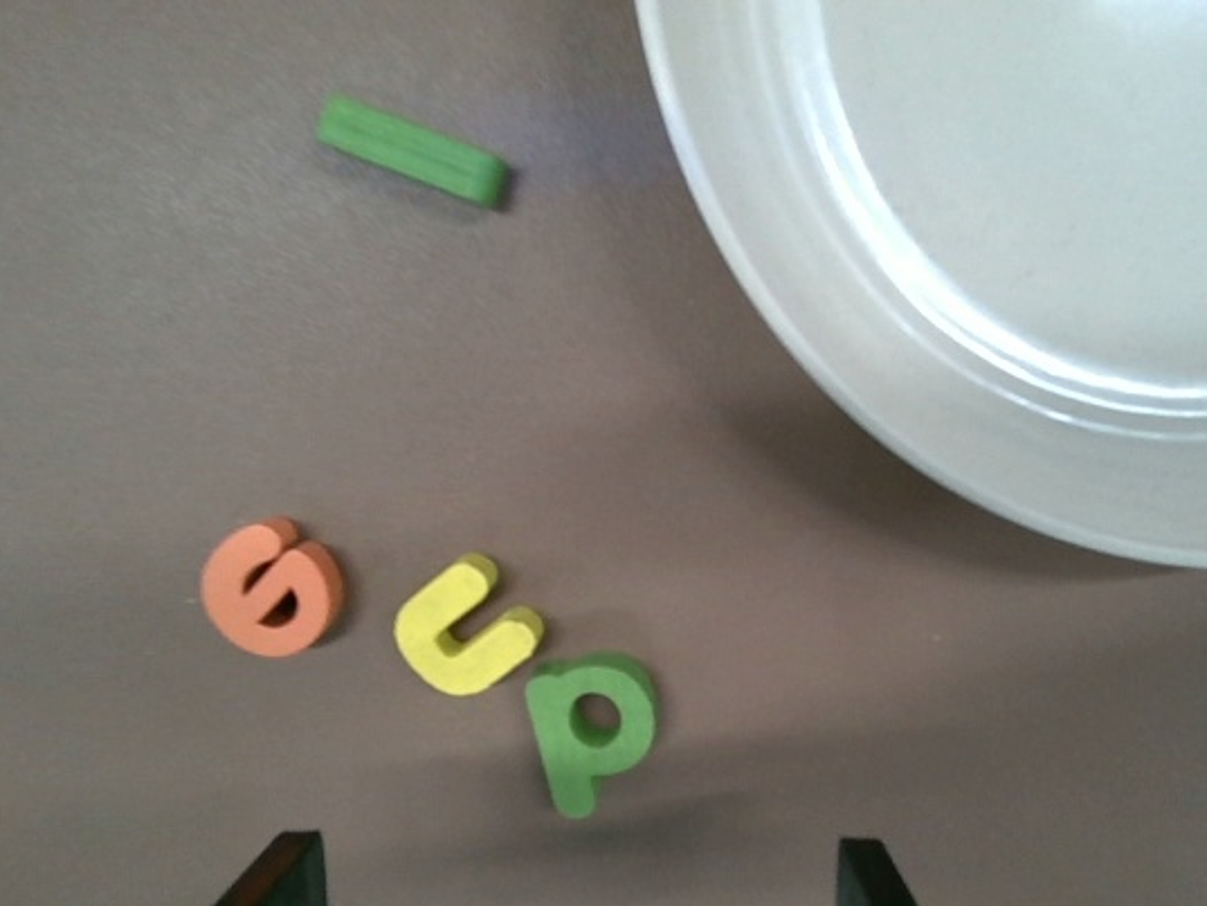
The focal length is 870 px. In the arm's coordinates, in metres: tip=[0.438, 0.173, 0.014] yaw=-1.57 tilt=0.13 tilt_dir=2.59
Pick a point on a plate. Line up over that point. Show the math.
Plate: at (1048, 234)
Where the gripper would land: (599, 811)
Offset right in the picture ≈ 0.079 m
Offset up in the picture ≈ 0.112 m
Picture right, in the arm's axes = (cos(yaw), sin(yaw)) = (cos(-1.57), sin(-1.57)) = (0.001, -1.000)
Picture up, in the arm's axes = (-sin(yaw), cos(yaw)) = (1.000, 0.001)
Move = offset right × picture right + offset up × picture up = 0.079 × (0.001, -1.000) + 0.112 × (1.000, 0.001) = (0.112, -0.079) m
Target = tip + move = (0.438, 0.173) + (0.112, -0.079) = (0.550, 0.094) m
Distance to move = √(0.112² + (-0.079)²) = 0.137 m
Lined up before the move (within 0.02 m)? 0.137 ≥ 0.02, so no
